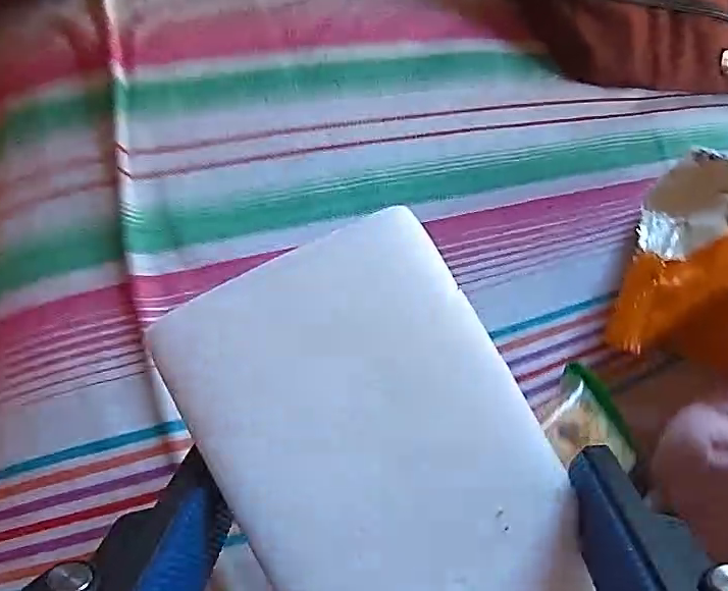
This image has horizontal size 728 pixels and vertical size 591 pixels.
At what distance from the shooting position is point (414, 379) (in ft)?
0.33

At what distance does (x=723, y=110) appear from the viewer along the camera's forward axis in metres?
0.26

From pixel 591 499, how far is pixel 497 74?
17.0 centimetres

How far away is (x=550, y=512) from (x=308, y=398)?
4.5 cm

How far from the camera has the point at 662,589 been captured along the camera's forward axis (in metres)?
0.07

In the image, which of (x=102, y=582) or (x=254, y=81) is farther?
(x=254, y=81)

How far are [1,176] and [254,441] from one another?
4.83 inches

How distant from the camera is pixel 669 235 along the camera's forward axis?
182 millimetres

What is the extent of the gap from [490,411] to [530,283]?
98 mm

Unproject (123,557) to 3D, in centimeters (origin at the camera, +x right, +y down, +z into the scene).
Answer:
(-3.3, 3.6, 7.7)

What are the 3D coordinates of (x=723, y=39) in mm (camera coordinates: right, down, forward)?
(173, -124, 248)

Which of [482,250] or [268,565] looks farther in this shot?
[482,250]

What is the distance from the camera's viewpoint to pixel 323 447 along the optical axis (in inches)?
3.82

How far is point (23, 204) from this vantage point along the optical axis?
157 mm

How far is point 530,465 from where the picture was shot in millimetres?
100

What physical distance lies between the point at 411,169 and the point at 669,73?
14.3 centimetres

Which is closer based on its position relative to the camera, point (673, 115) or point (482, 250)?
point (482, 250)

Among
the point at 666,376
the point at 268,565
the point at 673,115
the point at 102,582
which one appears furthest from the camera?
the point at 673,115

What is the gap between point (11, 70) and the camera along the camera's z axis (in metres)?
0.17

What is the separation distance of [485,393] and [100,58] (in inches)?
6.13

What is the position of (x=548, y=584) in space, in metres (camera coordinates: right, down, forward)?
(0.031, 0.049, 0.095)

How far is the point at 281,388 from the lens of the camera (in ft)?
0.33

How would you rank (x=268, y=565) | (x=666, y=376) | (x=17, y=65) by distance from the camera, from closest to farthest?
(x=268, y=565)
(x=17, y=65)
(x=666, y=376)
